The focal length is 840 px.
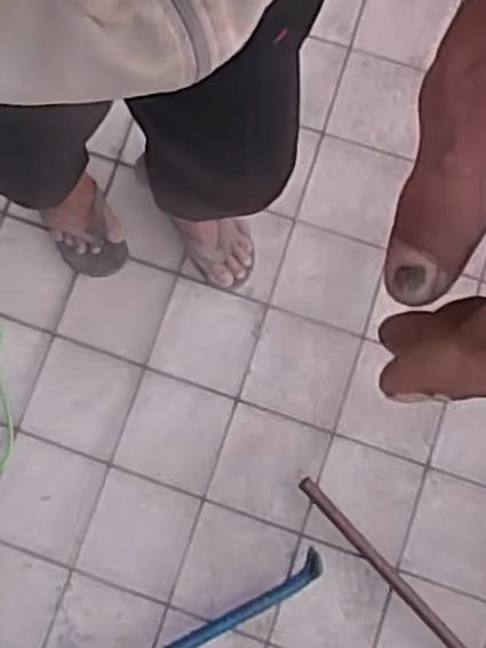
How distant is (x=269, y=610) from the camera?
1334 mm

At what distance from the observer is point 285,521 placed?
133.4 centimetres

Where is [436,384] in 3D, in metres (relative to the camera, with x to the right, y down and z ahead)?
(0.051, 0.015, 0.241)

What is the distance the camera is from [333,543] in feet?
4.377

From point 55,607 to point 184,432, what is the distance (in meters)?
0.324

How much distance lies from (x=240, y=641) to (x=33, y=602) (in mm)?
315

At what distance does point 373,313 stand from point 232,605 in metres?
0.490

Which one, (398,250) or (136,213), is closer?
(398,250)

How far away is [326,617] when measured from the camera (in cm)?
134.9

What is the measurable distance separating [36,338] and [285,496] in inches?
17.84

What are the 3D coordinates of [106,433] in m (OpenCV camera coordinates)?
(-0.216, 0.167, 1.319)

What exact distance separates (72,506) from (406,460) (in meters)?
0.515

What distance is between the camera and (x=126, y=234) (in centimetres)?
132.4

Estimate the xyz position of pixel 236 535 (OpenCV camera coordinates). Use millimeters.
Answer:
(-18, 312, 1327)

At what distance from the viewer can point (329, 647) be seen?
1356mm

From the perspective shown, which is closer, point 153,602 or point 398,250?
point 398,250

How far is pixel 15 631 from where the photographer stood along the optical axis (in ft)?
4.224

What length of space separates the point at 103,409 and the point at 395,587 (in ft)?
1.657

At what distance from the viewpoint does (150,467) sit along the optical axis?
1.320 m

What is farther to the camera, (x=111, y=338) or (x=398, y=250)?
(x=111, y=338)

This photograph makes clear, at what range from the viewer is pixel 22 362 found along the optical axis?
1.312 metres
